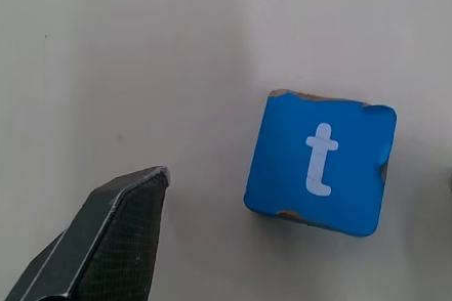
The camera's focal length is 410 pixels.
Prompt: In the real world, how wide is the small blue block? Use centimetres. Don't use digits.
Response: Three centimetres.

